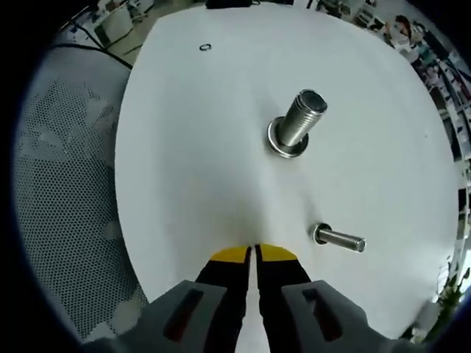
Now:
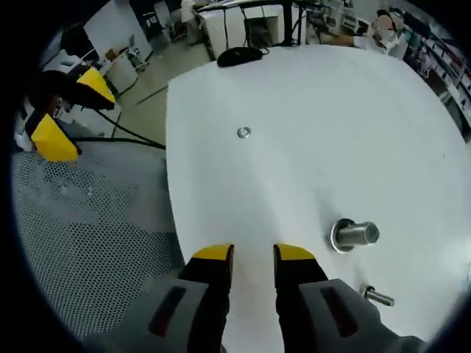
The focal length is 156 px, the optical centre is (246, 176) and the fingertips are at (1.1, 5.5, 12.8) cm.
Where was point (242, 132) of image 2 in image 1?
[204, 47]
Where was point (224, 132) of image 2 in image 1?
[190, 48]
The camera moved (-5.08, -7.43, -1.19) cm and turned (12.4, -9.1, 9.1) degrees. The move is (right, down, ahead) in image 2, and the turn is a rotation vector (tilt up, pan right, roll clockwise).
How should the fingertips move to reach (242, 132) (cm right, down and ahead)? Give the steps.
Same point in image 1: (204, 47)
Lens distortion: too large to triangulate
Depth by eye ≈ 21.8 cm
Right of the camera ≈ -0.6 cm
Down from the camera ≈ -6.4 cm
From the fingertips = (right, down, depth) - fingertips = (-0.6, -6.4, 21.8) - (1.1, 5.5, 12.8) = (-1.7, -11.9, 9.0) cm
Between the fingers? no
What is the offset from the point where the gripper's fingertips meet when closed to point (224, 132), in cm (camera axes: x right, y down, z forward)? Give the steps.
Same point in image 1: (190, 48)
Lens distortion: too large to triangulate
Depth by eye ≈ 22.3 cm
Right of the camera ≈ -3.3 cm
Down from the camera ≈ -6.6 cm
From the fingertips = (right, down, depth) - fingertips = (-3.3, -6.6, 22.3) - (1.1, 5.5, 12.8) = (-4.4, -12.1, 9.5) cm
Between the fingers? no
